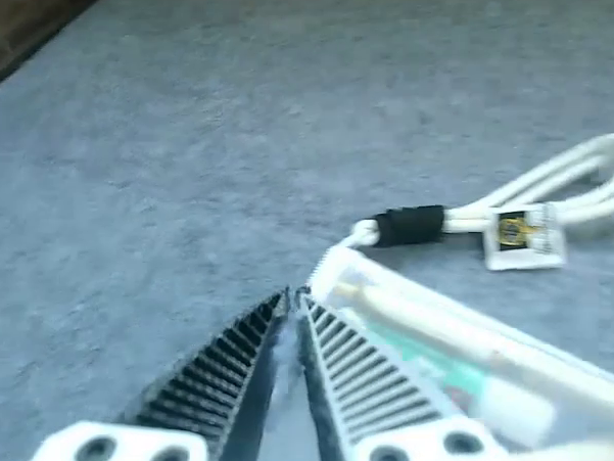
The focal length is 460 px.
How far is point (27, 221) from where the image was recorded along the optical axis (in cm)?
35.9

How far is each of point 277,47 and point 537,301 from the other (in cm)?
30.7

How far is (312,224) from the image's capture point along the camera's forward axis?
0.293 m

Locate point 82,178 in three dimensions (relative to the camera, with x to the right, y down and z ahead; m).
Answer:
(-0.182, -0.042, 0.373)

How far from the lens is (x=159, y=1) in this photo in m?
0.540

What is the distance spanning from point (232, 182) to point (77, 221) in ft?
0.399

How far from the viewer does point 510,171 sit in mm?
287

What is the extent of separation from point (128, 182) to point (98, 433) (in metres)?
0.305

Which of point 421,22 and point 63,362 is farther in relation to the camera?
point 421,22

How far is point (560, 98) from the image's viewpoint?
0.312 meters

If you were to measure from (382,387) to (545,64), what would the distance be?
320mm

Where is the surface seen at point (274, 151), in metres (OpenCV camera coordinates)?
(-0.024, -0.058, 0.339)

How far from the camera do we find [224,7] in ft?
1.628

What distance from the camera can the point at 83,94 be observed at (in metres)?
0.456

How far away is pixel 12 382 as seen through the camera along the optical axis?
0.903 feet

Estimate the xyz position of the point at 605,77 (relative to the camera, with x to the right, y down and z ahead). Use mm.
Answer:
(201, -103, 313)

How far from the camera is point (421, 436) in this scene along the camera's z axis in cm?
7.7

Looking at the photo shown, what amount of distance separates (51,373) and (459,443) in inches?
10.59

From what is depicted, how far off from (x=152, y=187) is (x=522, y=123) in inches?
10.35

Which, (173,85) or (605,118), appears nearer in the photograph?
(605,118)

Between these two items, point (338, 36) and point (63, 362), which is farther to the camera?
point (338, 36)
